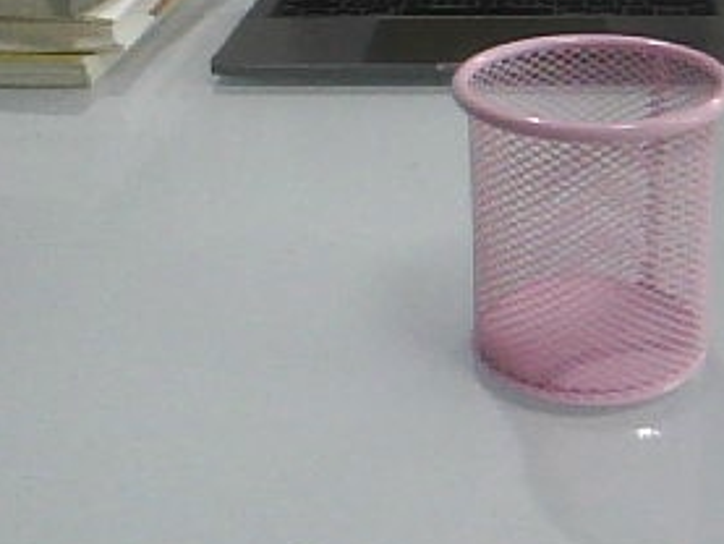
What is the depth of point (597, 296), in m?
0.40
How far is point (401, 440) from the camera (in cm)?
40.0
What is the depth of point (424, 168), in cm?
59.2
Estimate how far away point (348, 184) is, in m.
0.57
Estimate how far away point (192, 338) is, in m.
0.45
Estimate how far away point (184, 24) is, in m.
0.80
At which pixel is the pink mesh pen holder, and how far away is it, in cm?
(594, 155), 37.9 cm
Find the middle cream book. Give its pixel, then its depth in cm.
(108, 22), 69.6 cm
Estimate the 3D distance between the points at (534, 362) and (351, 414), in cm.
6.1
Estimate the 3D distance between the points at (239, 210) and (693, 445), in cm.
24.4
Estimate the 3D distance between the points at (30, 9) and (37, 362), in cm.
31.0
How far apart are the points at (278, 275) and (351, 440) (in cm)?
11.7
